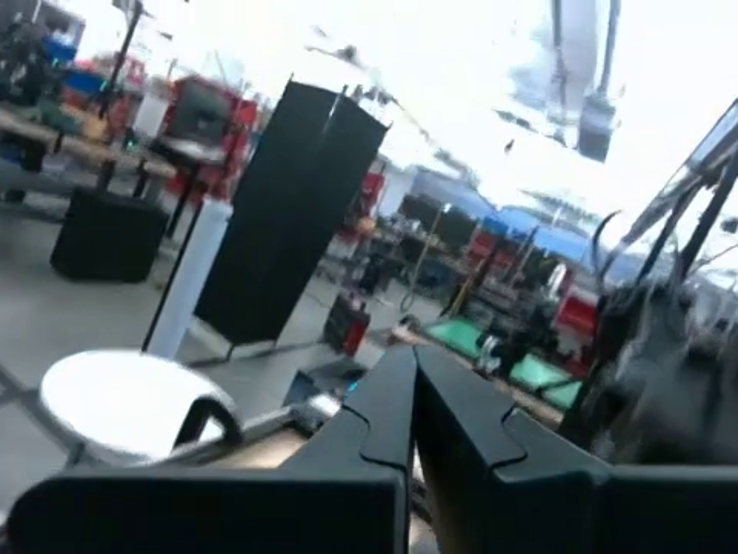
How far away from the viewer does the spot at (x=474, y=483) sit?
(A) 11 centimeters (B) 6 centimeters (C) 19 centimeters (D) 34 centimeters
(B) 6 centimeters
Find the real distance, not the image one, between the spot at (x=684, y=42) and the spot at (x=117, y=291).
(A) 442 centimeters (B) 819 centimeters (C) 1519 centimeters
(A) 442 centimeters
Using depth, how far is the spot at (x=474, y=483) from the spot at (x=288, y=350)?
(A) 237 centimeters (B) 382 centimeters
(B) 382 centimeters
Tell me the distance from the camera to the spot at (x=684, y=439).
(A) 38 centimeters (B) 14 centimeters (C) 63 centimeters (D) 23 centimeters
(D) 23 centimeters
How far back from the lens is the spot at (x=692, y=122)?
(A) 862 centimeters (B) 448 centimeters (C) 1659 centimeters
(B) 448 centimeters
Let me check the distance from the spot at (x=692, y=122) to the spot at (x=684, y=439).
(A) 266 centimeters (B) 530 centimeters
(B) 530 centimeters
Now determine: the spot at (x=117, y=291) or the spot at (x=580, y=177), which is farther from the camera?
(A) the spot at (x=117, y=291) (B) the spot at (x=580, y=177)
(B) the spot at (x=580, y=177)
